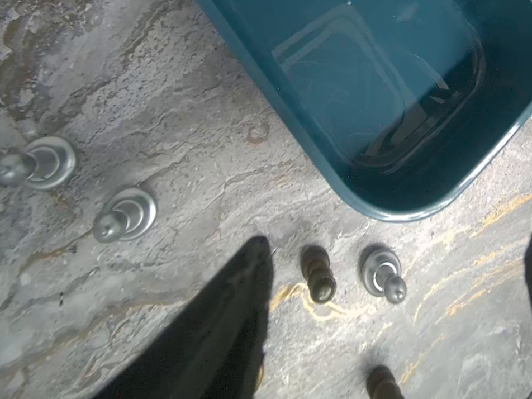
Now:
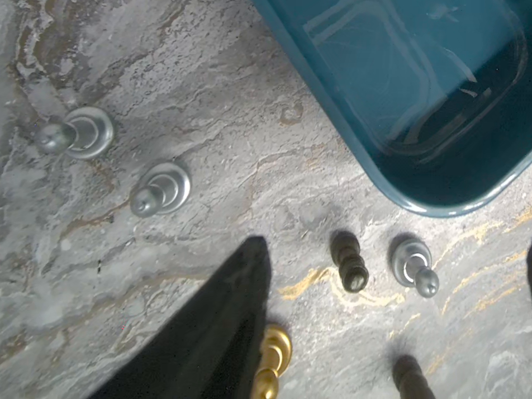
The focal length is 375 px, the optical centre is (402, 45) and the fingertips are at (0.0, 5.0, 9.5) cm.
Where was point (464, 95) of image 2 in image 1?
[431, 102]
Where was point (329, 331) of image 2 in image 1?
[302, 347]
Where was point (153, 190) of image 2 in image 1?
[117, 215]
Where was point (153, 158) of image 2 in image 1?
[118, 184]
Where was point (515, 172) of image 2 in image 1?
[477, 174]
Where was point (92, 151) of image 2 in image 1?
[53, 181]
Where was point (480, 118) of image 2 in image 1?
[443, 127]
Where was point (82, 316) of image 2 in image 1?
[43, 352]
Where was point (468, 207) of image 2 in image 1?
[433, 212]
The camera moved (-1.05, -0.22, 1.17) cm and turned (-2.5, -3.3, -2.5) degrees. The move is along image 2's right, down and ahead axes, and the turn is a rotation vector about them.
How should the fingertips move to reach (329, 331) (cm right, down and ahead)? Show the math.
Match in image 1: (302, 347)
Lens distortion: small
With the camera's turn undone = (302, 347) rotated by (2.5, 3.3, 2.5) degrees = (316, 313)
Parallax in y = 313 - 331 = -18 px
Pixels from centre = 313 - 45 = 268 px
Depth = (focal length * move down - pixels from centre * move ahead) / parallax = (375 * (-0.22) - 268 * 1.17) / (-18) = (-82.5 - 313.56) / (-18) = -396.06 / (-18) = 22.0 cm
Right of the camera: about -4.2 cm
Down from the camera: about 15.7 cm
From the fingertips = (right, down, depth) - fingertips = (-4.2, 15.7, 22.0) - (0.0, 5.0, 9.5) = (-4.2, 10.7, 12.5) cm
Is that point where the fingertips would close? no
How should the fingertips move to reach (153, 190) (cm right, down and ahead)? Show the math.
Match in image 1: (117, 215)
Lens distortion: small, but non-square pixels can throw off triangulation
Depth: about 19.1 cm
Right of the camera: about -12.7 cm
Down from the camera: about 7.0 cm
From the fingertips = (right, down, depth) - fingertips = (-12.7, 7.0, 19.1) - (0.0, 5.0, 9.5) = (-12.7, 2.0, 9.6) cm
Is that point where the fingertips would close? no
